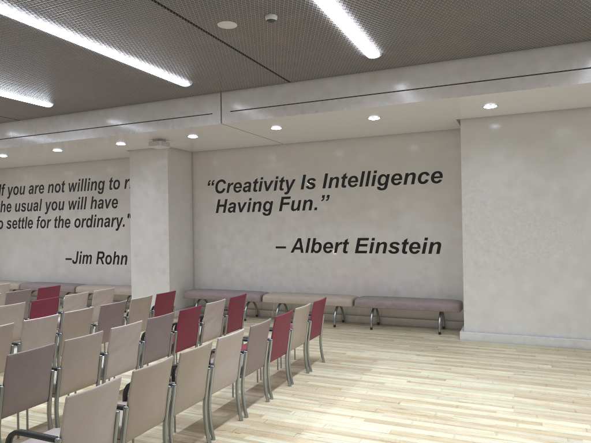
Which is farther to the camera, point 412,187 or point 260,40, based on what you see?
point 412,187

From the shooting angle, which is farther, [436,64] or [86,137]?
[86,137]

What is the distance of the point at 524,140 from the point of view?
7.77 m

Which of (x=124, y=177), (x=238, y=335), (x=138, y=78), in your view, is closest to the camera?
(x=238, y=335)

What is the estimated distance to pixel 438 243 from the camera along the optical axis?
9118 millimetres

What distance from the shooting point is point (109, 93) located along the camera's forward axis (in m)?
8.13

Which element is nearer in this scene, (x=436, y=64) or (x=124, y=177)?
(x=436, y=64)

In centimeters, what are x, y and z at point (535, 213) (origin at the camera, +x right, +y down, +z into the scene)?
(362, -12, 772)

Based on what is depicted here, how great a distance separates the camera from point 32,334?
5.58m

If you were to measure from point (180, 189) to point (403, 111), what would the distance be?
5311 mm

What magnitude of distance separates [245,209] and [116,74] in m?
4.28

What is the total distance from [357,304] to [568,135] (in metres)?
4.31

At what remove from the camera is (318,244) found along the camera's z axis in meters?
10.0

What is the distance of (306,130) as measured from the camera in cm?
888

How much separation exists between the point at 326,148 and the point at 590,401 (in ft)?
20.4

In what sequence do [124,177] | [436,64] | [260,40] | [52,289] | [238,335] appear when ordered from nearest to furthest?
[238,335] → [260,40] → [436,64] → [52,289] → [124,177]

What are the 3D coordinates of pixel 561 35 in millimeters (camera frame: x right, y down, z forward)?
(3068, -2149, 5895)

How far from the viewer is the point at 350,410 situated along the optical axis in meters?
5.11

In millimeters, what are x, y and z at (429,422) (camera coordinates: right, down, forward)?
(1252, 1873, 4776)

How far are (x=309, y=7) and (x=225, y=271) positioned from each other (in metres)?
6.87

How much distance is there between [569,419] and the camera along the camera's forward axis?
479cm

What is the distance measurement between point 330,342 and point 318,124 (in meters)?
3.51

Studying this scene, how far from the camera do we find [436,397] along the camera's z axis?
5.47 metres
